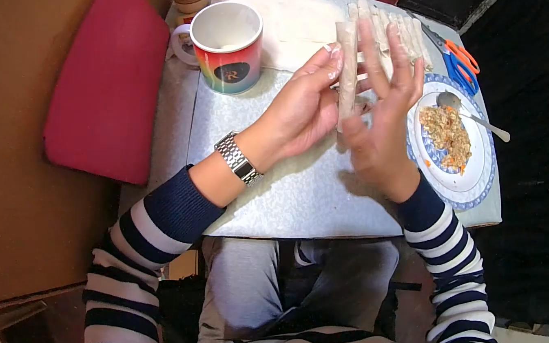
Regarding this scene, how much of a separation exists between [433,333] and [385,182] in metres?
0.21

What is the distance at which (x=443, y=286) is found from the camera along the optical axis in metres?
0.27

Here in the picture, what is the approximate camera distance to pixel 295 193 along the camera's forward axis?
0.30 m

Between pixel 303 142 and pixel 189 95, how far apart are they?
169 millimetres

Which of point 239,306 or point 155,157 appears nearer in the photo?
point 155,157

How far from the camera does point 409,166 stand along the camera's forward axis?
233 mm

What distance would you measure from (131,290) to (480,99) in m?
0.62

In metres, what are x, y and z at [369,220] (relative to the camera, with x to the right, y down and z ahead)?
(0.121, 0.062, 0.299)

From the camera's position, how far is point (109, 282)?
184 millimetres

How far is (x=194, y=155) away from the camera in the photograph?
0.970 feet

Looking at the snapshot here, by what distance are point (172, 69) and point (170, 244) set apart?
0.774ft

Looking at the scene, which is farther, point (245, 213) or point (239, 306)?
point (239, 306)

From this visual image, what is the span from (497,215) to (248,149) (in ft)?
1.48

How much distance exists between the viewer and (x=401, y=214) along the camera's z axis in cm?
28.9

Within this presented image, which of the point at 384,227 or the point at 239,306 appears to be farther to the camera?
the point at 239,306

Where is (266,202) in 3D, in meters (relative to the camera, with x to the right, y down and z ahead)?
(-0.009, 0.037, 0.293)

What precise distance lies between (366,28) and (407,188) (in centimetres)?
16.5

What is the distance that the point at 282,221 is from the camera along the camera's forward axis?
289 millimetres

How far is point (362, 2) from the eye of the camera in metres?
0.34

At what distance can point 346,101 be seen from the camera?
24.0 cm

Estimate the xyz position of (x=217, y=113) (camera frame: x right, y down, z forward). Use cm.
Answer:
(-7.3, -7.4, 31.0)
